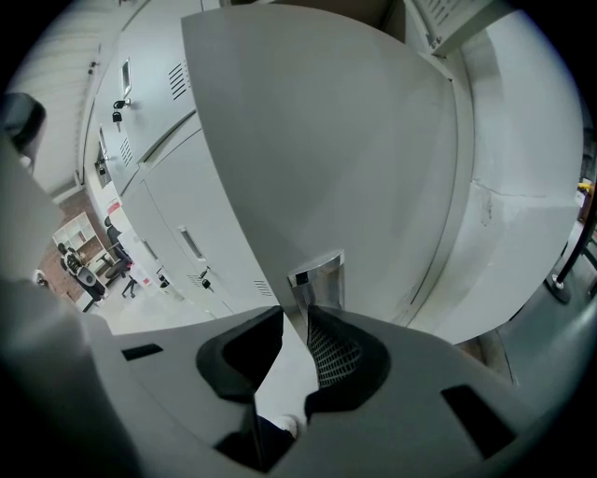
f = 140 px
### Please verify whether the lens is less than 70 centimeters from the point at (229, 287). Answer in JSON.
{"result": true}

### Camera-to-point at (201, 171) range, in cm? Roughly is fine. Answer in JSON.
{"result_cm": 20}

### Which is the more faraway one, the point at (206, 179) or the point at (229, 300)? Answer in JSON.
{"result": "point at (229, 300)"}

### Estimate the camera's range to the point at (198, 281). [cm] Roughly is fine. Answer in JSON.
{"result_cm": 41}

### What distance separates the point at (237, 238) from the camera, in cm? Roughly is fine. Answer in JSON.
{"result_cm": 26}

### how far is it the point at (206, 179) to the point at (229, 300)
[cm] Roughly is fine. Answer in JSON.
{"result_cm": 39}

